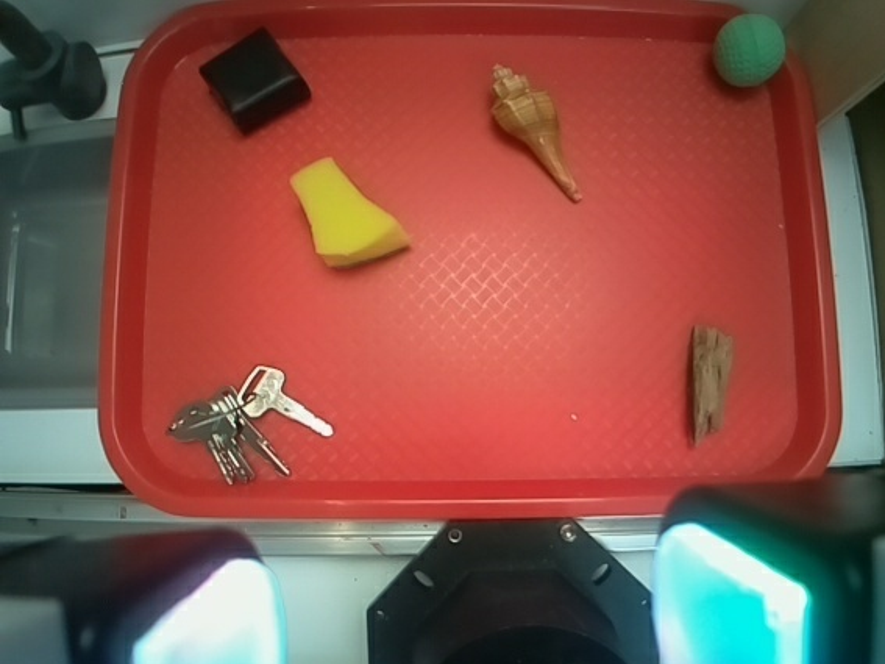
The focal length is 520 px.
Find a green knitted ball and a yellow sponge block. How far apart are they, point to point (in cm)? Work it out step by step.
Green knitted ball: pixel (748, 50), depth ≈ 28.7 cm
Yellow sponge block: pixel (347, 217), depth ≈ 28.5 cm
Gap in the image plane ≈ 25.6 cm
Depth gap = 28.7 - 28.5 = 0.2 cm
Straight-line distance = √(gap in the image plane² + depth gap²) = √(25.6² + 0.2²) = 25.6 cm
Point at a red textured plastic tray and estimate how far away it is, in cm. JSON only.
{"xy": [467, 311], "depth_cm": 30.2}
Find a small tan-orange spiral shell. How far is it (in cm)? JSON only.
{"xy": [534, 127], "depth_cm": 29.8}
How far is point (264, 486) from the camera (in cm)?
29.0
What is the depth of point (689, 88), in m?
0.310
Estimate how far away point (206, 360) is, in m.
0.298
